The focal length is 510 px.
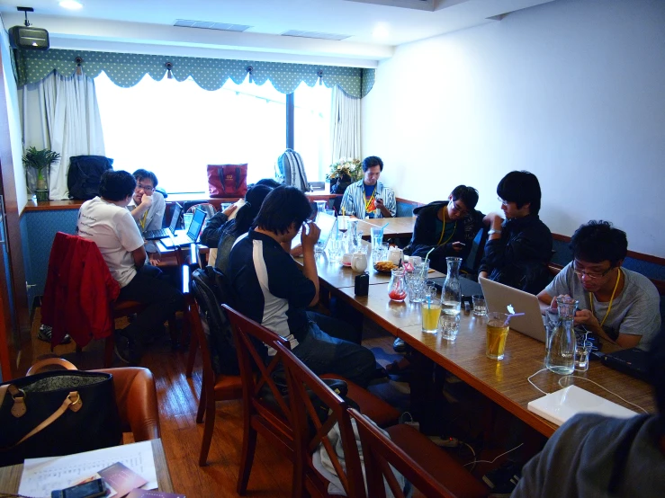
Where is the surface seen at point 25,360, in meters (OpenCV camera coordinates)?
(-1.83, 0.66, 3.03)

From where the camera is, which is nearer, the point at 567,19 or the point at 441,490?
the point at 441,490

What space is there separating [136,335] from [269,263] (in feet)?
4.96

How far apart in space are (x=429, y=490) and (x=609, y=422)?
34 cm

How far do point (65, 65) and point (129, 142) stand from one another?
937 millimetres

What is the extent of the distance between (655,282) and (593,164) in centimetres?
92

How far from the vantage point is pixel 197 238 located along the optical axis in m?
3.83

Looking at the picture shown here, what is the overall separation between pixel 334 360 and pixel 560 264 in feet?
7.68

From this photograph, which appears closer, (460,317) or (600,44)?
(460,317)

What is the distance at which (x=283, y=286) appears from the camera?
2.13 m

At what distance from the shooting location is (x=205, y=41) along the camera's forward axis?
16.0 ft

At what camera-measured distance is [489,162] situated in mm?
4402

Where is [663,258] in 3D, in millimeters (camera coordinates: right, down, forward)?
(2013, 57, 3094)

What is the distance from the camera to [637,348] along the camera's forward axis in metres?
1.79

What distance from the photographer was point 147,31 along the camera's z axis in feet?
15.3

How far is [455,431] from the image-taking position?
2555mm

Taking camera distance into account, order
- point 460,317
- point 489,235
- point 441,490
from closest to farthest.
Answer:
point 441,490, point 460,317, point 489,235

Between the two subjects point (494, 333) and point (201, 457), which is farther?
point (201, 457)

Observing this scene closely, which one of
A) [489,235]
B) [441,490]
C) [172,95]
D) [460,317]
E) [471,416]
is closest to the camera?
[441,490]

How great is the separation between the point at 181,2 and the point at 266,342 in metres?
3.19

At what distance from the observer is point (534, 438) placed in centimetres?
197

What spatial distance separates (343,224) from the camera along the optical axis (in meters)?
3.48

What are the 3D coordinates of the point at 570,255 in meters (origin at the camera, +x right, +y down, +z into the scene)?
(1.72, 0.05, 3.67)
